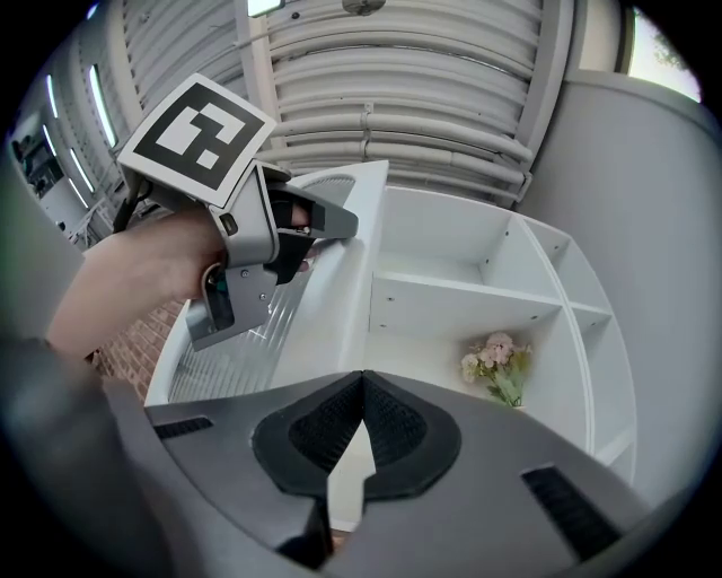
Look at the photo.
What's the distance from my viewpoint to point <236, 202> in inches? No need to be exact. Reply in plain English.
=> About 3 inches.
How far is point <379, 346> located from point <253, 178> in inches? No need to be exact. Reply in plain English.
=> The distance is about 16 inches.
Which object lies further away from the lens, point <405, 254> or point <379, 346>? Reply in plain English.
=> Point <405, 254>.
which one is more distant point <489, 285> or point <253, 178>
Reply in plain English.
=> The farther one is point <489, 285>.
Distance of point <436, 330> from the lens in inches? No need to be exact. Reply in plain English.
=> It's 15 inches away.
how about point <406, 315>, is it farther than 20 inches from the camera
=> no
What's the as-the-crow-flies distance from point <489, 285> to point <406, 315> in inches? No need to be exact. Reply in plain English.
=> roughly 16 inches
